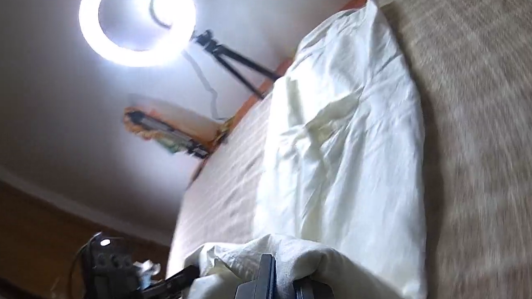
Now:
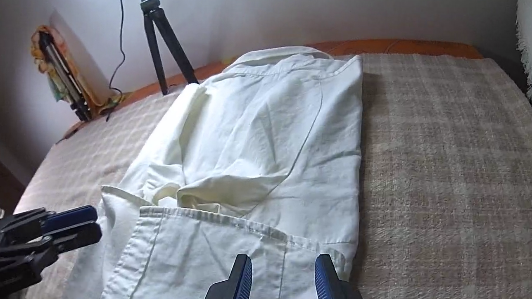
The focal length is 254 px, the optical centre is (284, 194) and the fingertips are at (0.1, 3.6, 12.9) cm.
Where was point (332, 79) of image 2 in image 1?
[364, 22]
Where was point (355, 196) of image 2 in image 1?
[408, 74]
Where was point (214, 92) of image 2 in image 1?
[297, 76]
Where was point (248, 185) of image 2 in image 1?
[343, 102]
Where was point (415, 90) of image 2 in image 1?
out of view
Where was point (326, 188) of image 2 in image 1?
[388, 80]
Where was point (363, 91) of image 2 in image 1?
[388, 18]
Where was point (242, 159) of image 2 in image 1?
[336, 96]
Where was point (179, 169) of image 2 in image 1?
[299, 127]
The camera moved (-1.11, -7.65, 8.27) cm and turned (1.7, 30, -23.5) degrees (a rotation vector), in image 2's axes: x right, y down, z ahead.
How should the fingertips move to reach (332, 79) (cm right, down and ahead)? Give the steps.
In image 1: (364, 22)
Lens distortion: too large to triangulate
Estimated depth ≈ 25.3 cm
Right of the camera ≈ 5.3 cm
Down from the camera ≈ -12.5 cm
Offset = (right, down, depth) - fingertips = (5.3, -12.5, 25.3) - (0.1, 3.6, 12.9) = (5.2, -16.1, 12.4) cm
Would the fingertips close on that exact spot? no
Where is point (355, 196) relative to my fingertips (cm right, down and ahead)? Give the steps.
In image 1: (408, 74)
Lens distortion: too large to triangulate
Estimated depth ≈ 16.8 cm
Right of the camera ≈ 4.9 cm
Down from the camera ≈ 0.2 cm
Offset = (right, down, depth) - fingertips = (4.9, 0.2, 16.8) - (0.1, 3.6, 12.9) = (4.8, -3.4, 3.9) cm
Would the fingertips close on that exact spot? no
